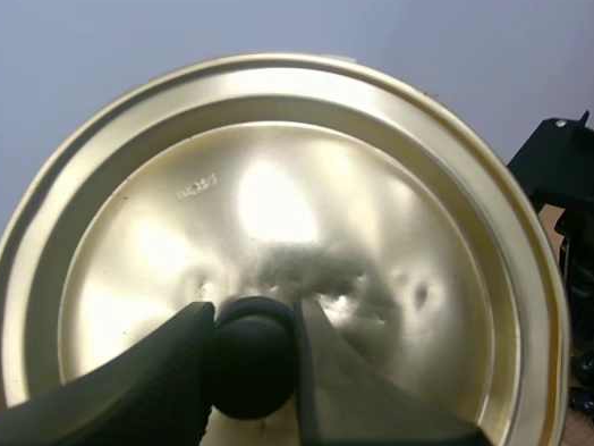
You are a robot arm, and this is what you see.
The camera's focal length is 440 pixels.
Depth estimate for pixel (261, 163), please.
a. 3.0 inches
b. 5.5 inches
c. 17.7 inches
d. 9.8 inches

b. 5.5 inches

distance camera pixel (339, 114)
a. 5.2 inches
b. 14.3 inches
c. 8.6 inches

a. 5.2 inches

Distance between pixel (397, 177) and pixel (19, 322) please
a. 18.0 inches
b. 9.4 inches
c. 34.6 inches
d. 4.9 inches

d. 4.9 inches

